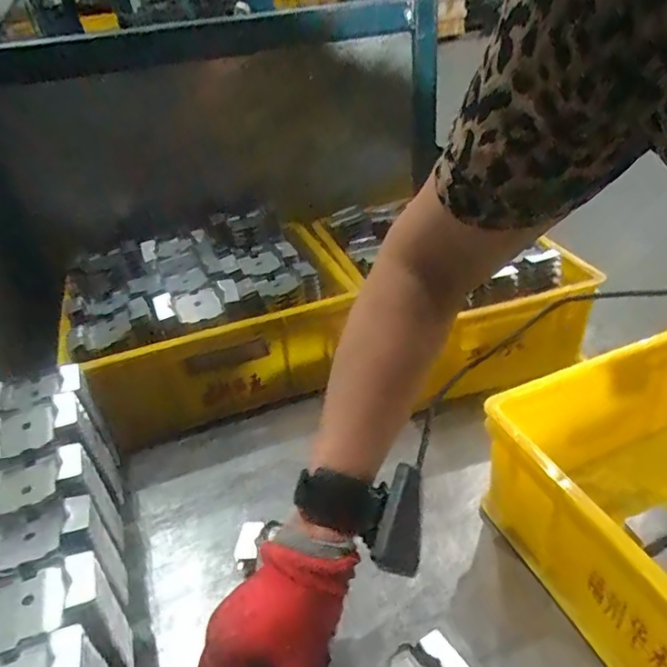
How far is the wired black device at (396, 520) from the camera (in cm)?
37.5
